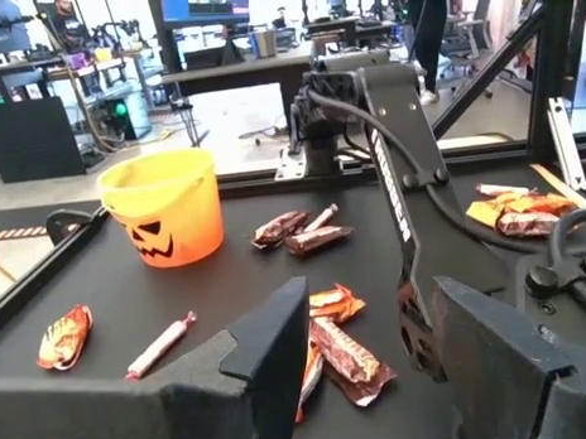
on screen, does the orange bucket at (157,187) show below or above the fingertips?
above
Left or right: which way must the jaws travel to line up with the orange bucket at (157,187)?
left
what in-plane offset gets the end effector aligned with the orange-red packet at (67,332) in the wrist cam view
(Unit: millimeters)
left: 271, down: 174
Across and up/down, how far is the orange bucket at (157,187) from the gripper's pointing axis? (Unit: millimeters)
left: 208, down: 55
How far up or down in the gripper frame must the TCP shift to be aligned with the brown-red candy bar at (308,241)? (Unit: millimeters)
down: 129
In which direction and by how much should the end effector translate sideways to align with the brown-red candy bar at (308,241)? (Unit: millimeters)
left: 41
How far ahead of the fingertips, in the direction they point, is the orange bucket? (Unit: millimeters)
349
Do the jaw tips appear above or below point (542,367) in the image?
above
